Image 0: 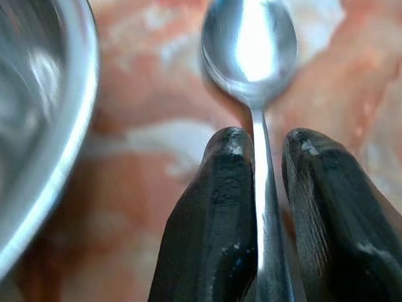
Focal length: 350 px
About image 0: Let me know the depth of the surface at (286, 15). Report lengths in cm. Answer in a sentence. From the look of it, the surface at (286, 15) is 14.5 centimeters from the camera.
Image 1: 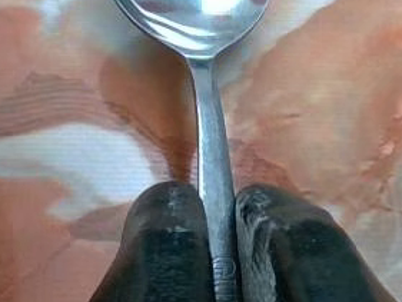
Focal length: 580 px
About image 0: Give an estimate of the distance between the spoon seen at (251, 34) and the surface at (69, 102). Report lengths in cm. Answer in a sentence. Going straight from the spoon seen at (251, 34) to the surface at (69, 102) covers 8.3 centimeters.
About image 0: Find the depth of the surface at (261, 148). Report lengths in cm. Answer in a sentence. The distance between the lens and the surface at (261, 148) is 11.4 centimeters.
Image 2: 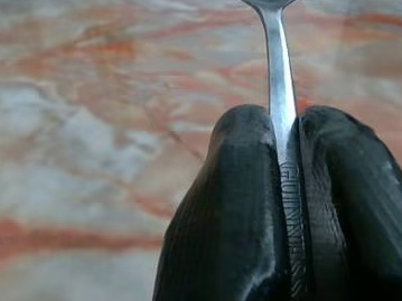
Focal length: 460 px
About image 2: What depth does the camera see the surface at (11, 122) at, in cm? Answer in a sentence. In camera coordinates, the surface at (11, 122) has a depth of 28.2 centimeters.
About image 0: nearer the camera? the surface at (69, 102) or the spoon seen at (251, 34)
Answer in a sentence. Between the spoon seen at (251, 34) and the surface at (69, 102), the nearer to the camera turns out to be the surface at (69, 102).
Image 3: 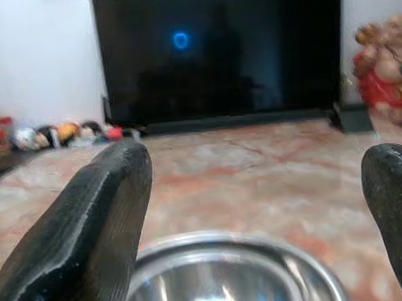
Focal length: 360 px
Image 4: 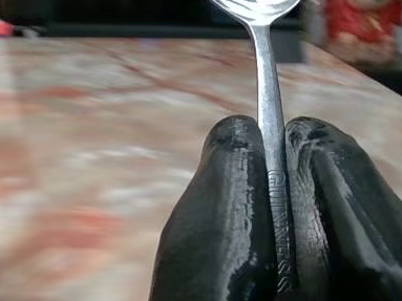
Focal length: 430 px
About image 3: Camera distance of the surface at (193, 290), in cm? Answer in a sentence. The surface at (193, 290) lies at roughly 26.7 centimeters from the camera.
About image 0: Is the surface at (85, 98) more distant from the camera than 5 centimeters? yes
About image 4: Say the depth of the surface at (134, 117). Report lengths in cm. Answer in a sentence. The depth of the surface at (134, 117) is 44.8 centimeters.
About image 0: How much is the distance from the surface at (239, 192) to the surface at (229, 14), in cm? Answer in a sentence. The Euclidean distance from the surface at (239, 192) to the surface at (229, 14) measures 9.3 centimeters.
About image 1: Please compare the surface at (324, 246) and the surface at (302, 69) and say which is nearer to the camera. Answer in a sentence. Weighing the surface at (324, 246) against the surface at (302, 69) for camera distance, the nearer is the surface at (324, 246).
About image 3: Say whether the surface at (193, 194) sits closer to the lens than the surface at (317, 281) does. no
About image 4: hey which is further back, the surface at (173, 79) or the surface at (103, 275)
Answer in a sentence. Of the pair the surface at (173, 79) and the surface at (103, 275), the one farther out is the surface at (173, 79).
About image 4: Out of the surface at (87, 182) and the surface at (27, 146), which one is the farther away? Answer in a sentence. Between the surface at (87, 182) and the surface at (27, 146), the object deeper in the scene is the surface at (27, 146).
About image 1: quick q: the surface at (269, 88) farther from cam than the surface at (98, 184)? yes
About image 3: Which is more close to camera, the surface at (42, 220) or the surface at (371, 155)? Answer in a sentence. Of the surface at (42, 220) and the surface at (371, 155), nearest the camera position is the surface at (42, 220).
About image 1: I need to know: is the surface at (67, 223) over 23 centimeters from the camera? no
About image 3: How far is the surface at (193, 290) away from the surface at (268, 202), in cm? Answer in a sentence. From the surface at (193, 290) to the surface at (268, 202) it is 24.8 centimeters.
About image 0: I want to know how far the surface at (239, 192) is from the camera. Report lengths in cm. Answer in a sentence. The surface at (239, 192) has a depth from the camera of 6.6 centimeters.
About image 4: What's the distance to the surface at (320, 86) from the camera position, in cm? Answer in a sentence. From where the picture was taken, the surface at (320, 86) is about 58.0 centimeters away.
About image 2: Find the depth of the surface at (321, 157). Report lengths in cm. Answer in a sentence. The surface at (321, 157) lies at roughly 7.6 centimeters from the camera.
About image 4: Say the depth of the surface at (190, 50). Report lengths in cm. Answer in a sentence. The surface at (190, 50) has a depth from the camera of 77.9 centimeters.
